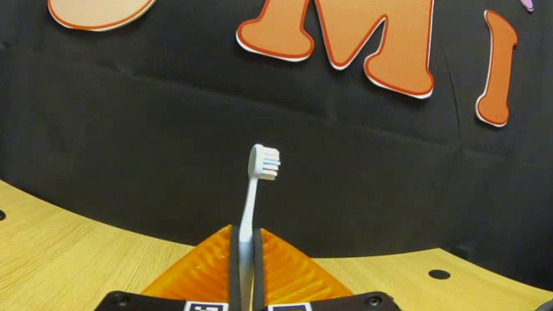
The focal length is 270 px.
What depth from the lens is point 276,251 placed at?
0.12m

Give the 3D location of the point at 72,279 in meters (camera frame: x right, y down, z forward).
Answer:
(-0.270, 0.220, 0.258)

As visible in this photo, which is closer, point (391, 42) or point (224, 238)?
point (224, 238)

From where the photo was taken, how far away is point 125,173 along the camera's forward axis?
0.42m

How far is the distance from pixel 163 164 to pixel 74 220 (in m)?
0.24

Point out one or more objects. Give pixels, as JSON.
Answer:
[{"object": "toothbrush", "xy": [252, 197]}]

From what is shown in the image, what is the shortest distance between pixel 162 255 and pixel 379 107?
49.0 centimetres

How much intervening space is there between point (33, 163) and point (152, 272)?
34.1 cm

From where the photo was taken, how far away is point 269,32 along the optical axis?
38.3 centimetres

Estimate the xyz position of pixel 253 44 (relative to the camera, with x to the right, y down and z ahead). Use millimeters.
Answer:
(-34, -195, 385)

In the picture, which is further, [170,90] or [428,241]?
[428,241]

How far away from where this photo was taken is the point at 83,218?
1.400ft

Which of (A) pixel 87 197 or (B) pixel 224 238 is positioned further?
(A) pixel 87 197

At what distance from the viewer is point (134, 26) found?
346mm

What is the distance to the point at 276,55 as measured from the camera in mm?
396

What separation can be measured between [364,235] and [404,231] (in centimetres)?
10.4

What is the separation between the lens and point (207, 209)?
459 millimetres

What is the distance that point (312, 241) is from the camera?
1.686 ft
